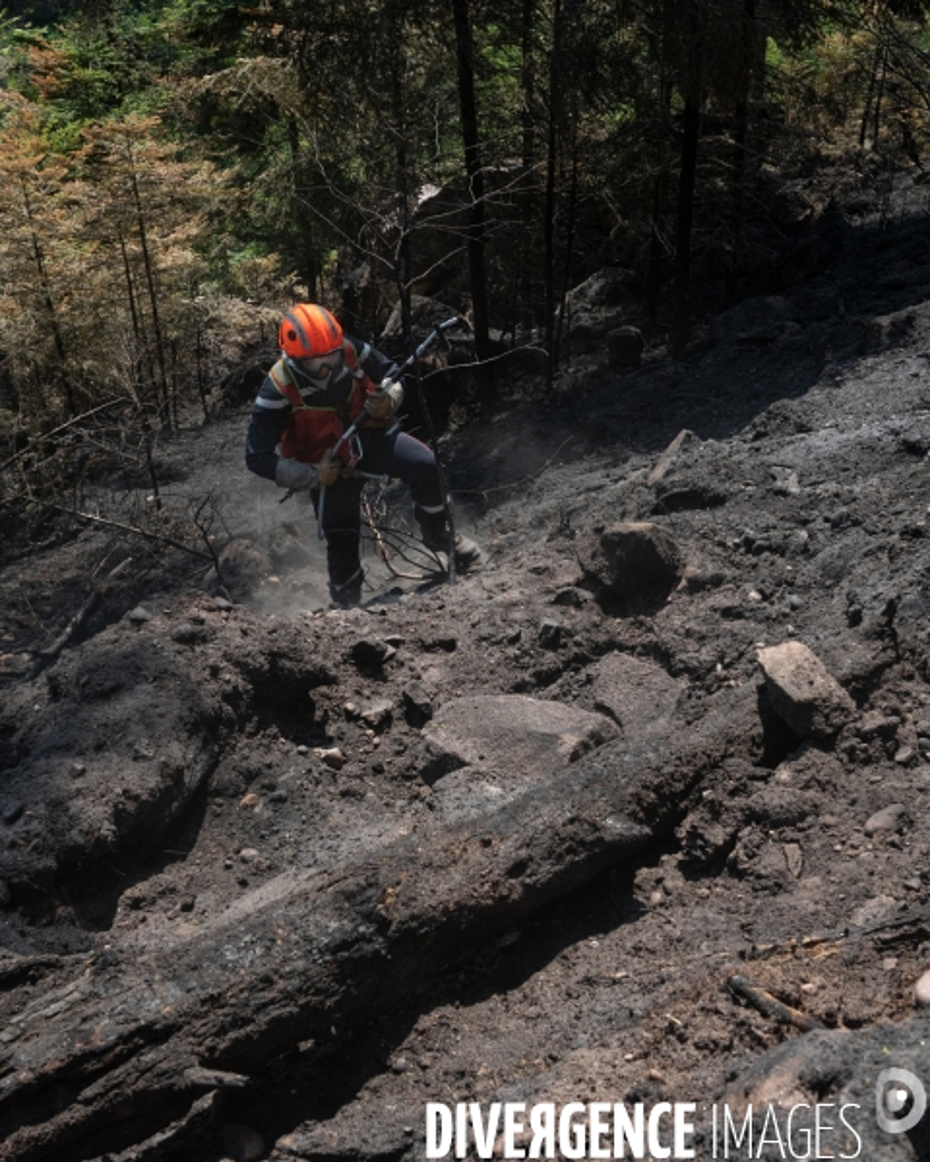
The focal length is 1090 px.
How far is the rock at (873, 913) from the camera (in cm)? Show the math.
Edge pixels: (848, 923), (898, 903)
Physical size ~ 17.1 cm
Size in the image = sqrt((898 - 848)**2 + (923 - 903)**2) = 54 px
Distance from the camera = focal length * physical size / size in the image = 1090 * 17.1 / 54 = 345.2 cm
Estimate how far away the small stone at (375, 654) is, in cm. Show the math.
Edge pixels: (349, 654), (395, 654)
Physical size ~ 25.1 cm
Size in the image = 395 - 349 = 46 px
Distance from the camera = focal length * physical size / size in the image = 1090 * 25.1 / 46 = 594.8 cm
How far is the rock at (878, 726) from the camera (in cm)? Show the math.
Edge pixels: (857, 724), (900, 724)
Physical size ~ 17.3 cm
Size in the image = 900 - 857 = 43 px
Distance from the camera = focal length * physical size / size in the image = 1090 * 17.3 / 43 = 438.5 cm
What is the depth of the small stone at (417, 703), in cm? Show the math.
Edge pixels: (412, 681), (422, 725)
Physical size ~ 23.2 cm
Size in the image = sqrt((422 - 412)**2 + (725 - 681)**2) = 45 px
Distance from the camera = focal length * physical size / size in the image = 1090 * 23.2 / 45 = 562.0 cm
